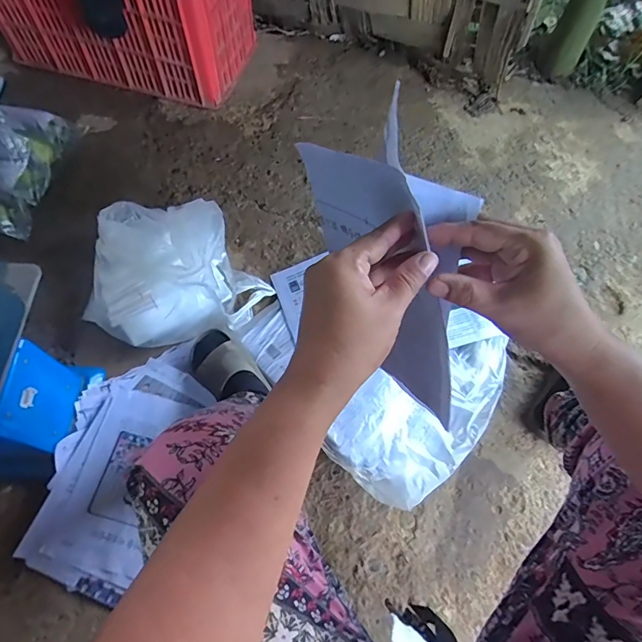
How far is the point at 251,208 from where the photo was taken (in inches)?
40.00

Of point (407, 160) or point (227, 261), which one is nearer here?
point (227, 261)

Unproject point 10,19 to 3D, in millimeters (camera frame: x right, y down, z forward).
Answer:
(-769, -747, 1080)

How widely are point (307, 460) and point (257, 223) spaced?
80.8cm

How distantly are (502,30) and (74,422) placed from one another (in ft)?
4.12

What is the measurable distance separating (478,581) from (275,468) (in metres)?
0.62

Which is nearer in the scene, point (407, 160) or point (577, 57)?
point (407, 160)

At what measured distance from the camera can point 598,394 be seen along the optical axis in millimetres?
302

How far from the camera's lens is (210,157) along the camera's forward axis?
1069 mm

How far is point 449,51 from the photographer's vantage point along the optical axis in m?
1.16

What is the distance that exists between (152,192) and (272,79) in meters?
0.49

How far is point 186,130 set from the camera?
110.9 centimetres

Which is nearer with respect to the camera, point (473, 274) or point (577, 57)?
point (473, 274)

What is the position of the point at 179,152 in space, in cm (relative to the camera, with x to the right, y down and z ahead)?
(-34.9, -41.5, 107.6)

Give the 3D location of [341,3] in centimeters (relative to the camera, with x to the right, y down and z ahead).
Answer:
(5.5, -84.6, 116.4)

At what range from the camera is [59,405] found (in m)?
0.72

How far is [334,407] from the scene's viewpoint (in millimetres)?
260

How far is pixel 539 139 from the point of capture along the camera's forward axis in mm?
1181

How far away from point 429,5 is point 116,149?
2.756 ft

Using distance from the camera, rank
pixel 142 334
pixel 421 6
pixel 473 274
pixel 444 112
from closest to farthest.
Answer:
pixel 473 274 < pixel 142 334 < pixel 421 6 < pixel 444 112

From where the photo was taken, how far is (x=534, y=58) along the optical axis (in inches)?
54.29

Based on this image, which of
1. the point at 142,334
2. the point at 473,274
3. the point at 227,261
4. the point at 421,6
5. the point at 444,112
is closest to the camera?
the point at 473,274

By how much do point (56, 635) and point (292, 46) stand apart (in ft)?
4.69
